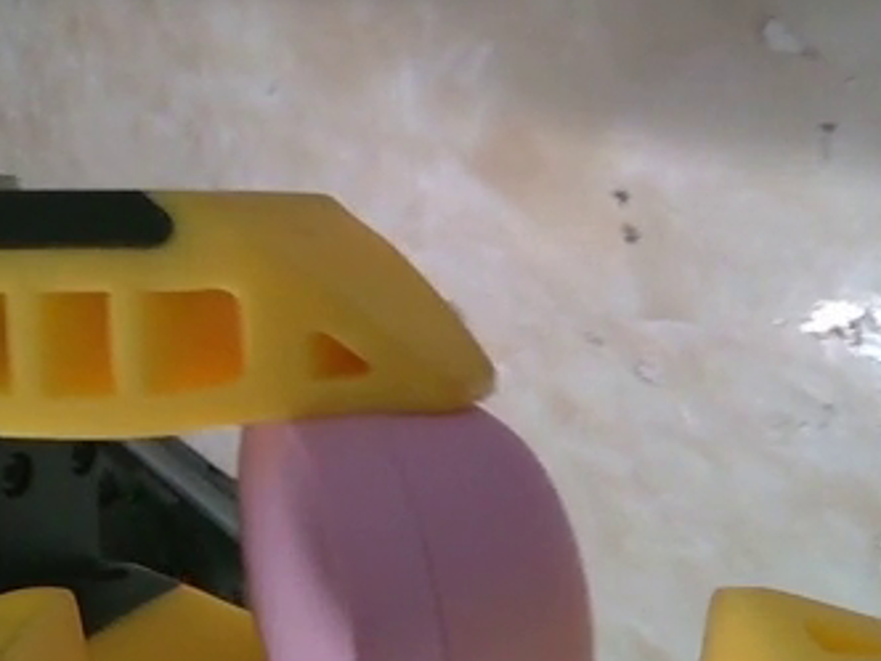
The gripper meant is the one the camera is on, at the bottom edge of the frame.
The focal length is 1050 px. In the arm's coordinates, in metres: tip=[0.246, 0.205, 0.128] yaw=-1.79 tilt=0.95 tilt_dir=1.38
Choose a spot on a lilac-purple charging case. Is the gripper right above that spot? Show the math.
Lilac-purple charging case: pixel (415, 617)
Spot straight below the gripper: (395, 639)
Gap right in the image ~ 0.002 m
Gap up in the image ~ 0.005 m
Image right, in the arm's axes = (cos(yaw), sin(yaw)) = (cos(-1.79), sin(-1.79)) = (-0.217, -0.976)
Image up, in the arm's axes = (-sin(yaw), cos(yaw)) = (0.976, -0.217)
Move = gap right * image right + gap up * image up = 0.002 * (-0.217, -0.976) + 0.005 * (0.976, -0.217) = (0.004, -0.003) m
Target = tip + move = (0.246, 0.205) + (0.004, -0.003) = (0.250, 0.202) m
Distance to move = sqrt(0.004**2 + (-0.003)**2) = 0.005 m
Lined up (within 0.02 m)? 0.005 < 0.02, so yes
